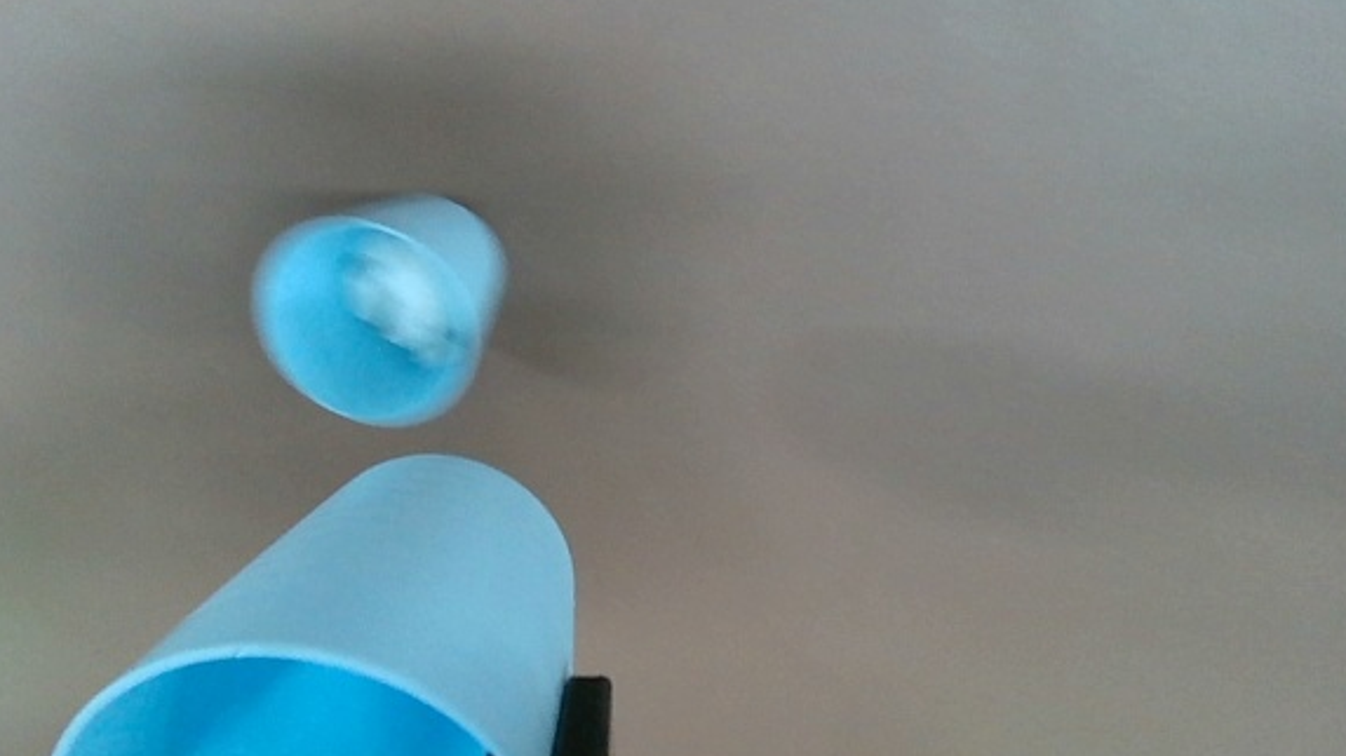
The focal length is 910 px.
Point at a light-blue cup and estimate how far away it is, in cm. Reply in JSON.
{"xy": [388, 649], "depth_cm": 12.1}
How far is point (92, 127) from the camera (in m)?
0.392
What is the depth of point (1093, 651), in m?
0.427
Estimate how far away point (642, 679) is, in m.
0.469
